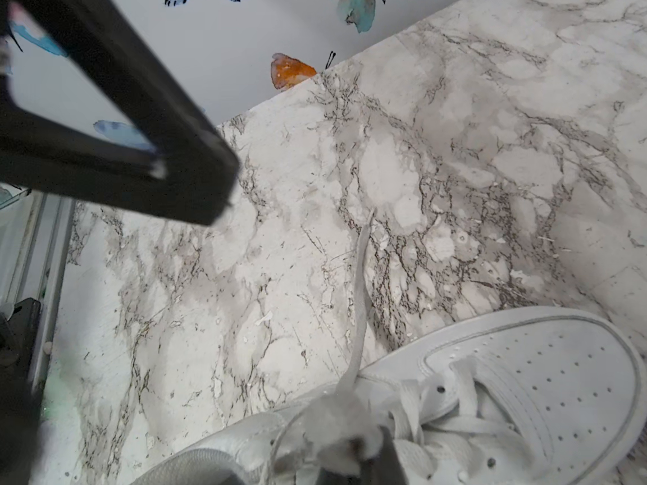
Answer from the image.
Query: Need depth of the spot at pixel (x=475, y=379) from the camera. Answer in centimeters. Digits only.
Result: 17.2
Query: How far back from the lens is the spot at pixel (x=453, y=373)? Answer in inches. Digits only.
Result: 7.0
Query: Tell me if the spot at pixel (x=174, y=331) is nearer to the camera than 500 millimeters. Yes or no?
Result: Yes.
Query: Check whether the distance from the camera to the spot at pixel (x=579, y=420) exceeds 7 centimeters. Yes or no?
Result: Yes.
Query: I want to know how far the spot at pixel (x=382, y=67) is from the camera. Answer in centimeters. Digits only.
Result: 43.5
